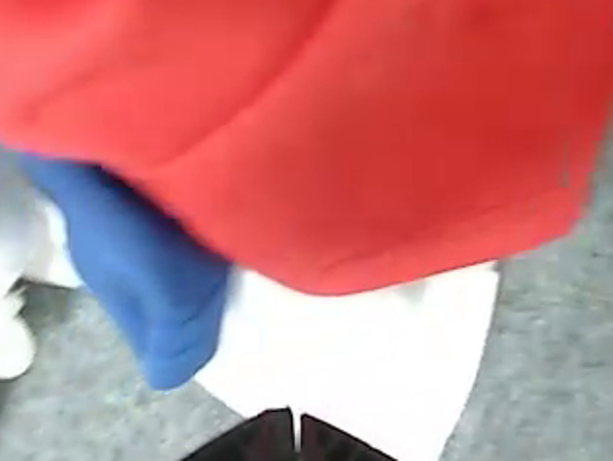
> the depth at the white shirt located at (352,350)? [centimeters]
I'd say 19.0 cm.
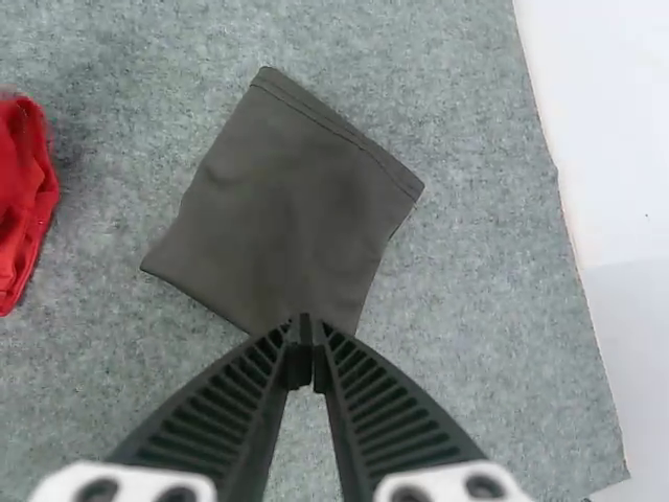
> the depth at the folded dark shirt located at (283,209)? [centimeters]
I'd say 33.2 cm.
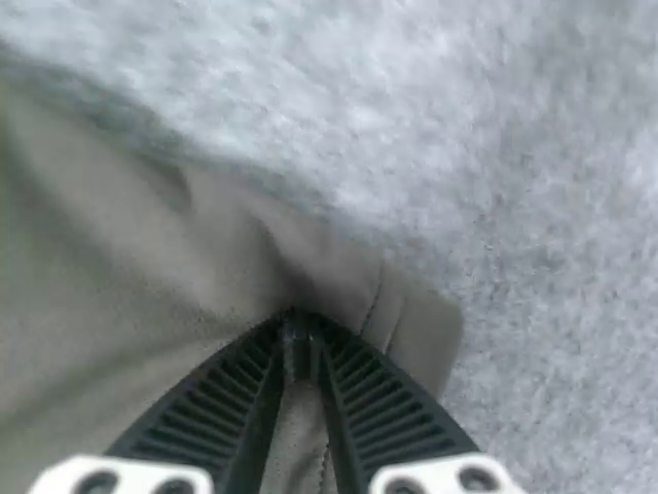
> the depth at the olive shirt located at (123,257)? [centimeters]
I'd say 11.0 cm.
